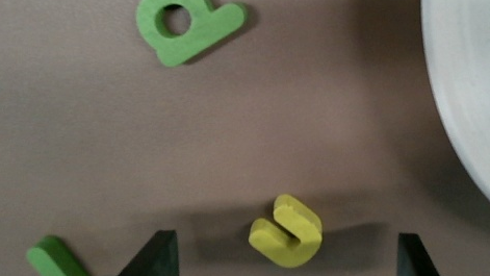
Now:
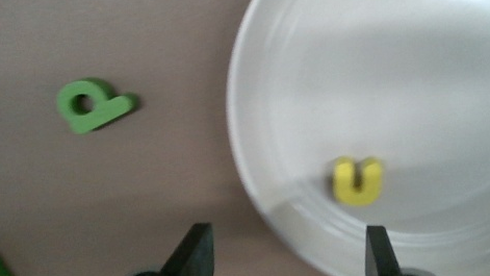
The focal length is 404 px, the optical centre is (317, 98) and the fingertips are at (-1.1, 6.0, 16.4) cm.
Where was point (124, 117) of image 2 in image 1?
[232, 39]
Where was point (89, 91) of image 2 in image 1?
out of view
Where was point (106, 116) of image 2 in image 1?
[209, 36]
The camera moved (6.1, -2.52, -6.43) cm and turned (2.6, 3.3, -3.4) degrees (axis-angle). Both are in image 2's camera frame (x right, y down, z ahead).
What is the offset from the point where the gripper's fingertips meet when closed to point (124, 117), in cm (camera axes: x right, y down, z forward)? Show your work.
In image 1: (232, 39)
Lens distortion: small
Corrected for the turn = (232, 39) rotated by (-2.6, -3.3, 3.4) degrees = (211, 51)
Parallax in x = 211 - 124 = 87 px
Pixels from centre = 211 - 317 = -106 px
Depth = (focal length * move right - pixels from centre * move ahead) / parallax = (404 * 6.1 - (-106) * (-6.43)) / 87 = (2464.4 - 681.58) / 87 = 1782.82 / 87 = 20.5 cm
Right of the camera = (x - centre x) * depth / focal length = (124 - 317) * 20.5 / 404 = -9.8 cm
Down from the camera = (y - centre y) * depth / focal length = (117 - 98) * 20.5 / 404 = 1.0 cm
From the fingertips = (right, down, depth) - fingertips = (-9.8, 1.0, 20.5) - (-1.1, 6.0, 16.4) = (-8.7, -5.0, 4.1) cm
Between the fingers? no
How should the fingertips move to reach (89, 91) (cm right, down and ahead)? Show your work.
In image 1: out of view, so can't triangulate
Depth by eye ~ 19.1 cm
Right of the camera = (x - centre x) * depth / focal length = (89 - 317) * 19.1 / 404 = -10.8 cm
Down from the camera = (y - centre y) * depth / focal length = (91 - 98) * 19.1 / 404 = -0.3 cm
From the fingertips = (right, down, depth) - fingertips = (-10.8, -0.3, 19.1) - (-1.1, 6.0, 16.4) = (-9.7, -6.3, 2.7) cm
Between the fingers? no
